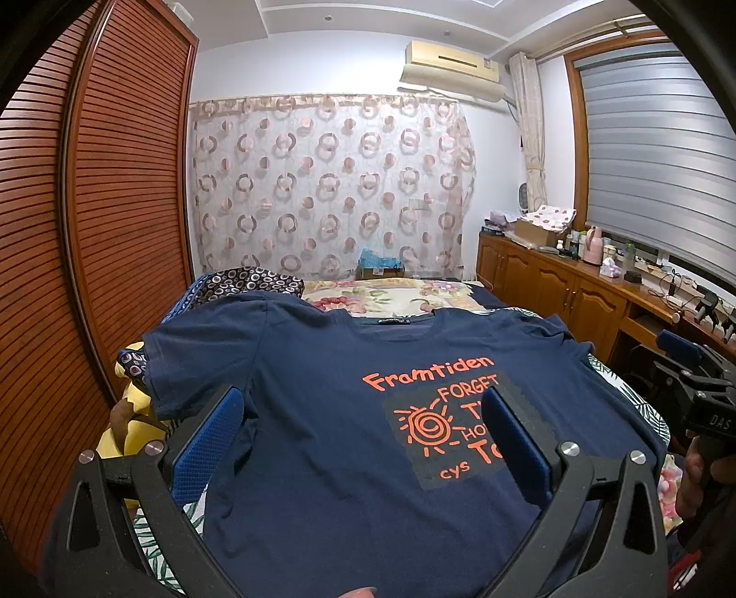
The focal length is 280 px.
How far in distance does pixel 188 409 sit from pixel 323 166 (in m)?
2.099

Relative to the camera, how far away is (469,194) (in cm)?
214.4

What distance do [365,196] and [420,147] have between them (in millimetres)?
617

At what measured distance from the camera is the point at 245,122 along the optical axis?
1.743 metres

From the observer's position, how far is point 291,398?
32.2cm

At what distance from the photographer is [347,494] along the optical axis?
0.729 feet

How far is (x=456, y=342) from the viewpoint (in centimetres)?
47.7

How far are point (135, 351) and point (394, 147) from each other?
86.77 inches

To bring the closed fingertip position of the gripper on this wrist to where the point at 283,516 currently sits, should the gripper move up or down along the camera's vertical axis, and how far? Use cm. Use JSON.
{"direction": "down", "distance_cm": 14.7}

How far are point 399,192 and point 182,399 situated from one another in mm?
2170

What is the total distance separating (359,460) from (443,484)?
88 millimetres

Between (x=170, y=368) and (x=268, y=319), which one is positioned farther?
(x=268, y=319)

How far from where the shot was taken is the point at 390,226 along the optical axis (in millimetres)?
2189

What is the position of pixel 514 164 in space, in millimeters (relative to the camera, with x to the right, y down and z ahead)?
(1381, -1307, 2059)

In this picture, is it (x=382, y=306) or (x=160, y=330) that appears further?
(x=382, y=306)

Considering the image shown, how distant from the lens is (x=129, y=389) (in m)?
0.379

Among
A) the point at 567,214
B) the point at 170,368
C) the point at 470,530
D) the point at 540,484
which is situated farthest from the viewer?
the point at 567,214

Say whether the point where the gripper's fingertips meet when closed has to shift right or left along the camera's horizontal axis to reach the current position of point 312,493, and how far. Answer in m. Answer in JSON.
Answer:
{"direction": "left", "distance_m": 0.045}

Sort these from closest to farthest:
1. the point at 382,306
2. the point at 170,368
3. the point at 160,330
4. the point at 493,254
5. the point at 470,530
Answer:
1. the point at 470,530
2. the point at 170,368
3. the point at 160,330
4. the point at 382,306
5. the point at 493,254

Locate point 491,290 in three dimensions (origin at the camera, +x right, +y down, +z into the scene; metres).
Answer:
(1.084, -0.163, 2.201)

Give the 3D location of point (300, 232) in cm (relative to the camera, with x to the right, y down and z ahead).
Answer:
(-47.8, -60.3, 212.7)

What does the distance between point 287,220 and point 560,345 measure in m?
2.044

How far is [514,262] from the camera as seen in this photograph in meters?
1.875

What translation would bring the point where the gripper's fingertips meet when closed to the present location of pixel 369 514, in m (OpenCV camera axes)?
(0.007, 0.145, 0.071)

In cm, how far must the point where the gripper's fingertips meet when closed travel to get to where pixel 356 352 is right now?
32.0

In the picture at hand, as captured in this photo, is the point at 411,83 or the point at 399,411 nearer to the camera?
the point at 399,411

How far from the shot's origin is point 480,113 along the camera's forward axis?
186.8 cm
